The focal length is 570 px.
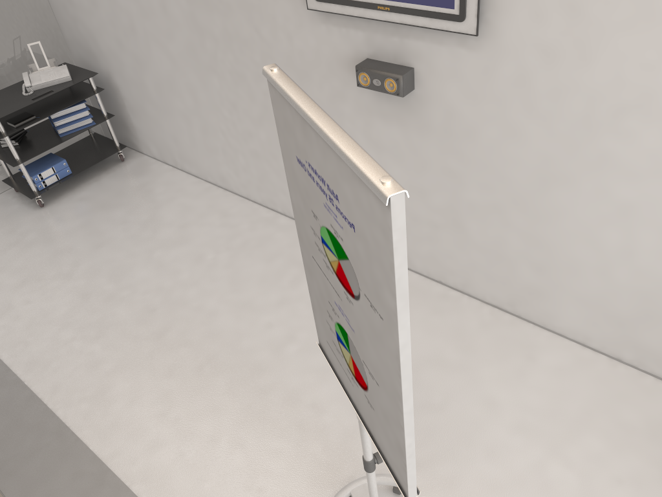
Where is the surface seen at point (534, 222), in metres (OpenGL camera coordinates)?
(1.05, 0.14, -2.97)

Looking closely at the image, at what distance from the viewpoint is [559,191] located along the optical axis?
2.77 m

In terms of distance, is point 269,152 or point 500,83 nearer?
point 500,83

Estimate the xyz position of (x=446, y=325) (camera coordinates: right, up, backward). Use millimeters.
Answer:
(696, -462, -3456)

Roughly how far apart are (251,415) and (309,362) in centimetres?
46

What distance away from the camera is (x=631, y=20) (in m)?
2.15

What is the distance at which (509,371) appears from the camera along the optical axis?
3.15 metres

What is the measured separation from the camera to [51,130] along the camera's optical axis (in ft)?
16.8

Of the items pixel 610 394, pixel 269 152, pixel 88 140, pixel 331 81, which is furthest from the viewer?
pixel 88 140

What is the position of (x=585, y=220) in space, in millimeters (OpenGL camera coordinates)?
(1228, 133, -2768)

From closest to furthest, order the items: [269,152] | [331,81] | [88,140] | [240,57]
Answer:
[331,81] < [240,57] < [269,152] < [88,140]

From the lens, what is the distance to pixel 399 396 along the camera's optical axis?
4.37ft

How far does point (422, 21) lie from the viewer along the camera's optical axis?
2.67 m

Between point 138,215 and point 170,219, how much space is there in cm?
31

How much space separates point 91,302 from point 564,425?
3.09 metres

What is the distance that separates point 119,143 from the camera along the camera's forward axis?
17.9 feet

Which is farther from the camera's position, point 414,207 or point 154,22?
point 154,22

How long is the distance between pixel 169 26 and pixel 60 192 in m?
2.00

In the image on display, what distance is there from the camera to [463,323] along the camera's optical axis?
136 inches

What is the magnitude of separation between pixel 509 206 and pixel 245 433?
1840mm

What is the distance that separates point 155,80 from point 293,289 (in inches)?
84.7

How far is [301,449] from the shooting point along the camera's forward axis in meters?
2.94
